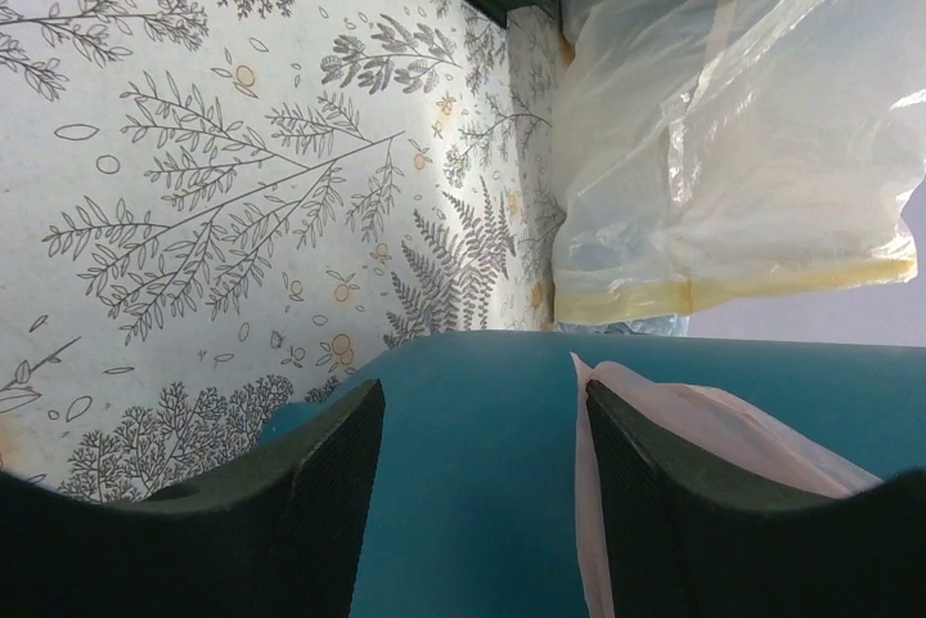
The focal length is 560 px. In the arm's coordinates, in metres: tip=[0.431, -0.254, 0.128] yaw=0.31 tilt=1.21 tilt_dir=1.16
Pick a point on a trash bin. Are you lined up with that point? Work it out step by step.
Trash bin: pixel (484, 438)
Spot straight below the gripper: (221, 350)
Offset right in the picture ≈ 0.006 m
Offset up in the picture ≈ -0.017 m
Picture right, in the arm's axes = (cos(yaw), sin(yaw)) = (cos(0.31), sin(0.31)) = (0.952, 0.305)
Picture up, in the arm's axes = (-sin(yaw), cos(yaw)) = (-0.305, 0.952)
Move = offset right × picture right + offset up × picture up = 0.006 × (0.952, 0.305) + (-0.017) × (-0.305, 0.952) = (0.011, -0.014) m
New position = tip + move = (0.431, -0.254) + (0.011, -0.014) = (0.442, -0.268) m
Length of the move = √(0.011² + (-0.014)²) = 0.018 m
Lined up (within 0.02 m)? 0.018 < 0.02, so yes
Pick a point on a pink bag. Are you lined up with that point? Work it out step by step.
Pink bag: pixel (701, 413)
Spot straight below the gripper: (221, 350)
Offset right in the picture ≈ 0.011 m
Offset up in the picture ≈ -0.002 m
Picture right, in the arm's axes = (cos(yaw), sin(yaw)) = (cos(0.31), sin(0.31)) = (0.952, 0.305)
Picture up, in the arm's axes = (-sin(yaw), cos(yaw)) = (-0.305, 0.952)
Move = offset right × picture right + offset up × picture up = 0.011 × (0.952, 0.305) + (-0.002) × (-0.305, 0.952) = (0.011, 0.001) m
New position = tip + move = (0.431, -0.254) + (0.011, 0.001) = (0.442, -0.253) m
Length of the move = √(0.011² + 0.001²) = 0.011 m
Lined up (within 0.02 m)? 0.011 < 0.02, so yes
